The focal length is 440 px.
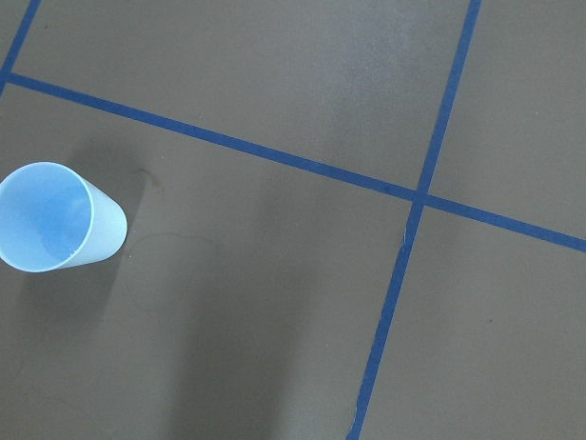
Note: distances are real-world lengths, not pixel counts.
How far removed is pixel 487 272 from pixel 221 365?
0.239 metres

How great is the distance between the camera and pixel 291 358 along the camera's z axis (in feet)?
1.211

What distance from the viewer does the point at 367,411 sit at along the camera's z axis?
362 mm

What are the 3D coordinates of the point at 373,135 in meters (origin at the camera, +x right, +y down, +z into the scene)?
(0.072, -0.075, 0.392)

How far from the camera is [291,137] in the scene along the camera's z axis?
1.294 feet

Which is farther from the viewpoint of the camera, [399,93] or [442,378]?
[399,93]

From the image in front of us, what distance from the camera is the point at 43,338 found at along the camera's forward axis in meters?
0.377

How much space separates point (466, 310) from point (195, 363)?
0.765ft

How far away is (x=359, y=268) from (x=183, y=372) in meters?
0.173

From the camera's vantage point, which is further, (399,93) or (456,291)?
(399,93)

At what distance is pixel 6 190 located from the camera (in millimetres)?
312

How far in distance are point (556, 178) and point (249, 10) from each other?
317 mm

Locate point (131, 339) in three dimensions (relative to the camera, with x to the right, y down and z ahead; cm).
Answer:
(-13.7, 10.2, 37.5)

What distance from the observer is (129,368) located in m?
0.372

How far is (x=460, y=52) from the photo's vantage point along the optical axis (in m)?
0.401

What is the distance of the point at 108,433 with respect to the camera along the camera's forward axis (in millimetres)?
366

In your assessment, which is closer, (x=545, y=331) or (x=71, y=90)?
(x=545, y=331)

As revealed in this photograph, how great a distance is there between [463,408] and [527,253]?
0.461 feet

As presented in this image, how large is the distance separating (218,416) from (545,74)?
0.416m

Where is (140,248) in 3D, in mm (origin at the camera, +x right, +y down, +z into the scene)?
(-134, 25, 385)

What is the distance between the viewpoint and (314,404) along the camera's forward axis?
36.4 centimetres
